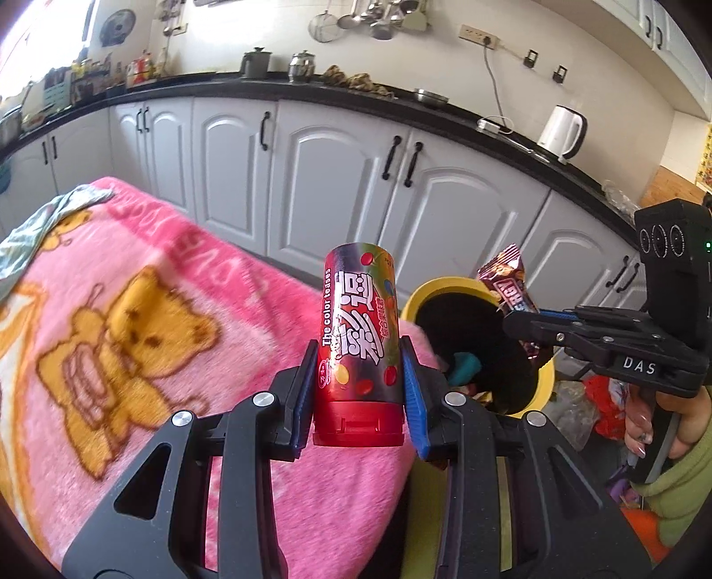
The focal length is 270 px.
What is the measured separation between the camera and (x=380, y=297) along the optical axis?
113 millimetres

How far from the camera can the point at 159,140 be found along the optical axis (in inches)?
33.76

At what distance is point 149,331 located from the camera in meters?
0.211

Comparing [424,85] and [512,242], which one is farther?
[424,85]

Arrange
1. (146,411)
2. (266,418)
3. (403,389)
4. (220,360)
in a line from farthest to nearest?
1. (220,360)
2. (146,411)
3. (403,389)
4. (266,418)

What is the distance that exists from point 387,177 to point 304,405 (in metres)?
0.701

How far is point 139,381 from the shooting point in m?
0.173

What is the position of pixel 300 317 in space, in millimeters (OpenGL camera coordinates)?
(-55, -34, -268)

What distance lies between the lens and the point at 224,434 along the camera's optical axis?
66 mm

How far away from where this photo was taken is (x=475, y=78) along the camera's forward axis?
830 mm

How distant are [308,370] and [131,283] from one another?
11.04 inches

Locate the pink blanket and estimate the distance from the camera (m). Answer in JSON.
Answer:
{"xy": [156, 312], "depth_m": 0.227}

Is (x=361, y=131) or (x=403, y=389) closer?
(x=403, y=389)

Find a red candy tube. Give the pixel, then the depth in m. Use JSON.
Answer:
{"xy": [358, 339], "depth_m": 0.101}

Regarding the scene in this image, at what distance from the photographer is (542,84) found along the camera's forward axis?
719mm

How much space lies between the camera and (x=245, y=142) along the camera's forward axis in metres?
0.764

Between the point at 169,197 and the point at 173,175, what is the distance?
0.142m

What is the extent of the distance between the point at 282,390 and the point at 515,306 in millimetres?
148

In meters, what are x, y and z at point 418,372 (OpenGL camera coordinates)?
(0.022, -0.032, -0.093)
